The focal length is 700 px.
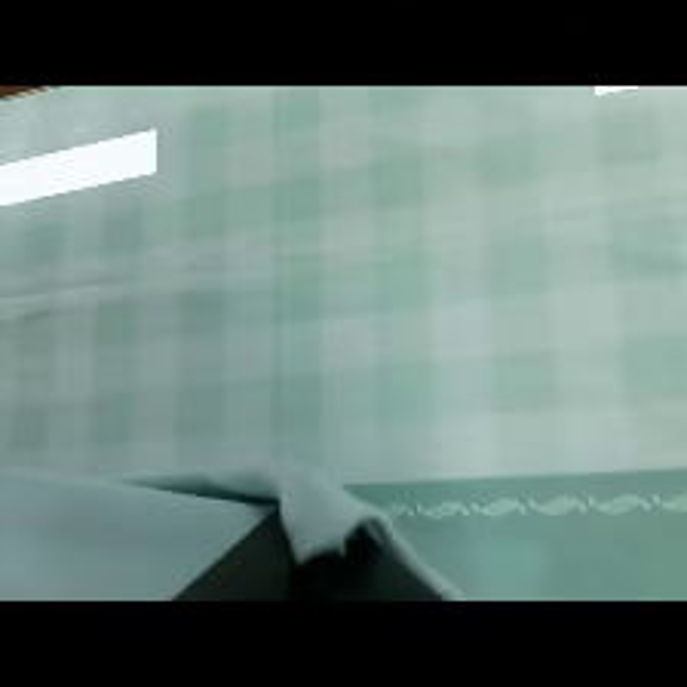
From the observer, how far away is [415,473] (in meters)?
0.480

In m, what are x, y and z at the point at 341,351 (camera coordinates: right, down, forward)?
(0.032, -0.022, 0.516)

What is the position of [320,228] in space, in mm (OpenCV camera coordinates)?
(17, -118, 541)

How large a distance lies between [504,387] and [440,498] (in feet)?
0.283

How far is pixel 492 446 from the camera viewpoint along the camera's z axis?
1.535 ft

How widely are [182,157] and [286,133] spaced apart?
3.66 inches

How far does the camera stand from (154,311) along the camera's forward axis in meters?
0.572

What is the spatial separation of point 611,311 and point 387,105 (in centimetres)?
23.0

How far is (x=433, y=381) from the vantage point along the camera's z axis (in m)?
0.490

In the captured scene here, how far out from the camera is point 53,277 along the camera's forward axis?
2.001 ft

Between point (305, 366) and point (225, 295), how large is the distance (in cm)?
9.0

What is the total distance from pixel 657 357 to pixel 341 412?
0.209 meters

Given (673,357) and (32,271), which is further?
(32,271)

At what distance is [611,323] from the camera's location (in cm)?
46.1

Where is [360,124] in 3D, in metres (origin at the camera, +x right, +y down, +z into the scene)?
(0.048, -0.200, 0.547)

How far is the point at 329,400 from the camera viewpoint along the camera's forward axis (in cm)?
51.1

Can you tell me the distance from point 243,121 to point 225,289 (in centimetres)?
14.6

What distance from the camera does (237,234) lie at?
562 mm

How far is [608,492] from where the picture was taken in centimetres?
43.7
